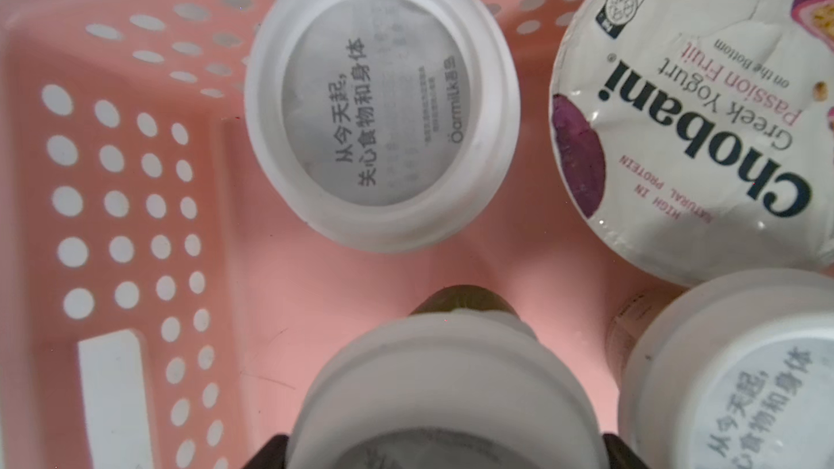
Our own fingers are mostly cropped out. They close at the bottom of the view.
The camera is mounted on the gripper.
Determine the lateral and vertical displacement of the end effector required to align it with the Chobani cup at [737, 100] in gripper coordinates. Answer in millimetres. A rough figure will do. 80 mm right / 70 mm up
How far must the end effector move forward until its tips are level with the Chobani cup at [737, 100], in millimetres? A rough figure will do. 48 mm
